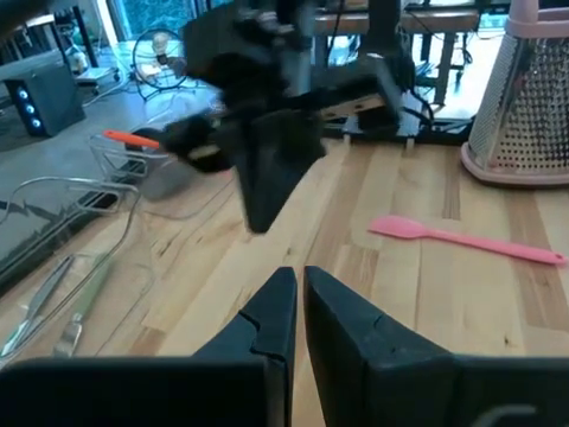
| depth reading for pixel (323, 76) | 9.6 inches |
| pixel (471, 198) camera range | 20.6 inches |
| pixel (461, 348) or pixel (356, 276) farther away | pixel (356, 276) |
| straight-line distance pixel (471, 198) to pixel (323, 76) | 14.4 inches |
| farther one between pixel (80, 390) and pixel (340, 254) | pixel (340, 254) |
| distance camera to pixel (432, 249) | 17.6 inches |
